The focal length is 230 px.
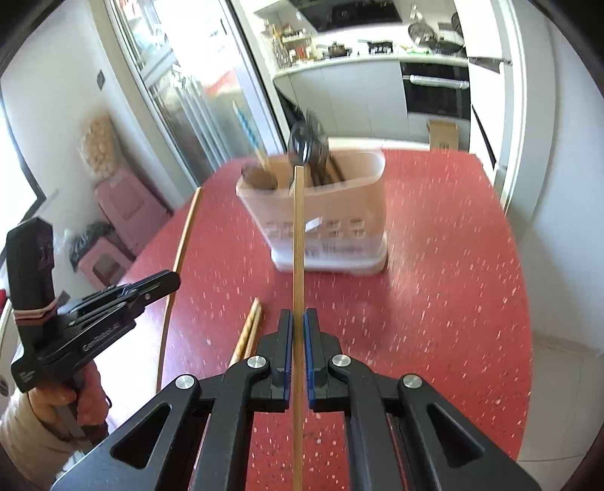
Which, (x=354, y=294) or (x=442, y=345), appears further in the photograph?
(x=354, y=294)

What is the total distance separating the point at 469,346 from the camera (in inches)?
7.23

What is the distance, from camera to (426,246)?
286mm

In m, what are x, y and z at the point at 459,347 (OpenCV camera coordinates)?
(0.172, 0.094, 0.188)

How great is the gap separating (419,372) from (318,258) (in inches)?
7.09

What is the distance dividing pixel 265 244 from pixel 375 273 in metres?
0.185

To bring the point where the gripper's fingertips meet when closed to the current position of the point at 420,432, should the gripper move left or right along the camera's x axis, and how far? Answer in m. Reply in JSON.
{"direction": "right", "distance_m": 0.032}

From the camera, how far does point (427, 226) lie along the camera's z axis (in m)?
0.308

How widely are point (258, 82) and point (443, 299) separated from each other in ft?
2.167

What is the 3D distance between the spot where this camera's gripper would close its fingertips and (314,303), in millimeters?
155

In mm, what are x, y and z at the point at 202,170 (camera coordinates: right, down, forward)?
(-508, -468, 1115)

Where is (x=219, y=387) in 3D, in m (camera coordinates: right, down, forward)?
(-0.026, 0.044, 0.068)

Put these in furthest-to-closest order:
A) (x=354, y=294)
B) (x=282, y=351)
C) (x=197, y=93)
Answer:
(x=197, y=93)
(x=354, y=294)
(x=282, y=351)

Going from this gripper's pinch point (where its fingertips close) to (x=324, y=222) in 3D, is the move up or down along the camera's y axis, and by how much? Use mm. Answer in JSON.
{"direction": "up", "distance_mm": 73}

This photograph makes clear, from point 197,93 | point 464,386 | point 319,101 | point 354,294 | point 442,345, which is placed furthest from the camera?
point 319,101

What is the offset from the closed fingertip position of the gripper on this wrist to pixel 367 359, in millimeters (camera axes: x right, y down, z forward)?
(72, 68, 87)

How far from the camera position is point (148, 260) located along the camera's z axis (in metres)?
0.470

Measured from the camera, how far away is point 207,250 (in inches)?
16.47

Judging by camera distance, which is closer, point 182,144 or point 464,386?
point 464,386

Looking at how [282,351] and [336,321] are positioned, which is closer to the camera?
[282,351]

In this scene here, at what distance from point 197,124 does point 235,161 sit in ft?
0.978

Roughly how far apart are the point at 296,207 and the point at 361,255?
0.150 meters

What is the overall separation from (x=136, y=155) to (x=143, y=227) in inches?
18.93

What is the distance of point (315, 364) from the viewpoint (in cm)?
7.6

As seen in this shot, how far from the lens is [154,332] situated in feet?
1.046

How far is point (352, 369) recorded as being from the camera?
0.237 feet

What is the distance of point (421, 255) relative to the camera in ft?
0.915
